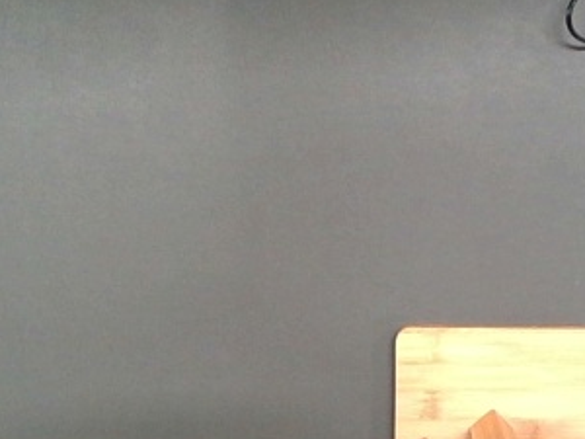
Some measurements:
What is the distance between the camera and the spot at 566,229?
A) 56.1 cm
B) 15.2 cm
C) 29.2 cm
A)
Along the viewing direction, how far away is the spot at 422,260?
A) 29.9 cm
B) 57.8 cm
B)
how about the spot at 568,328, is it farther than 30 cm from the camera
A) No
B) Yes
B)
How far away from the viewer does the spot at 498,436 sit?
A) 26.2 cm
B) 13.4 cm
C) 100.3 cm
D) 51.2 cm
D)
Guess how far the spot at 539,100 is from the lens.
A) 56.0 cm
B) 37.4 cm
A)
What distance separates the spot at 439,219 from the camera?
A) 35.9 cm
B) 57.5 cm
B)
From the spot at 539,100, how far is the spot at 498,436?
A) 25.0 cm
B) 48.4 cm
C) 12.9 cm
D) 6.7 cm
A)
